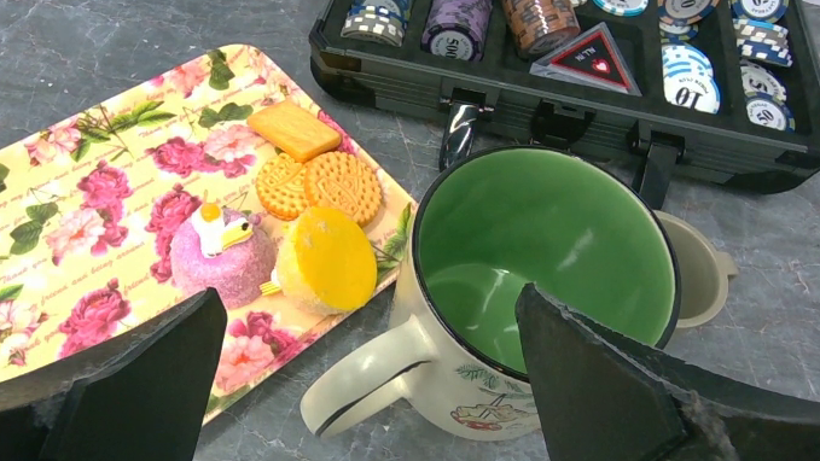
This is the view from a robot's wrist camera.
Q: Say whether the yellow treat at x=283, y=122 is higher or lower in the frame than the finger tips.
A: The yellow treat at x=283, y=122 is higher in the frame.
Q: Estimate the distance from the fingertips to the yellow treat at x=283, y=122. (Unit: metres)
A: roughly 0.212 metres
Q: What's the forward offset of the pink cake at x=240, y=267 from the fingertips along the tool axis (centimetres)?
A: Still 7.8 centimetres.
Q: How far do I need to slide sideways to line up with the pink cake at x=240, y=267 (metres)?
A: Probably 0.068 metres to the left.
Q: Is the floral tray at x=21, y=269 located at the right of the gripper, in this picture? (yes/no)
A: no
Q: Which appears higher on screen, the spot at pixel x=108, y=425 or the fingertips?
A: In the picture, the fingertips appear higher than the spot at pixel x=108, y=425.
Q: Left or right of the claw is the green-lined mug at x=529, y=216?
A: From what I can see, right.
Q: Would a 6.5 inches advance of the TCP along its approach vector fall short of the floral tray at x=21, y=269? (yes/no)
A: no
